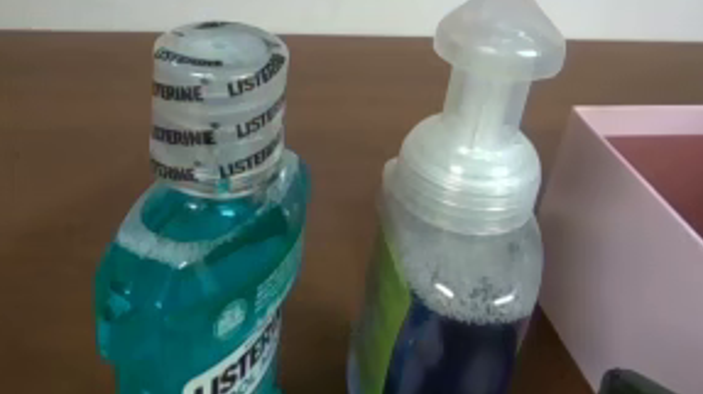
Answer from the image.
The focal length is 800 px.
how far away is point (549, 387) from the camera in this shot
Measure in cm.
35.3
Depth ordering question: point (118, 20) in front of point (304, 346) relative to the camera?
Nope.
From the camera's point of view, which is nearer: point (611, 20) or point (645, 143)?
point (645, 143)
What's the distance to point (86, 304) from the camera position? Measure in cm.
34.6
Tell me how far it is between point (611, 20) and point (86, 304). Measure in cm.
51.0
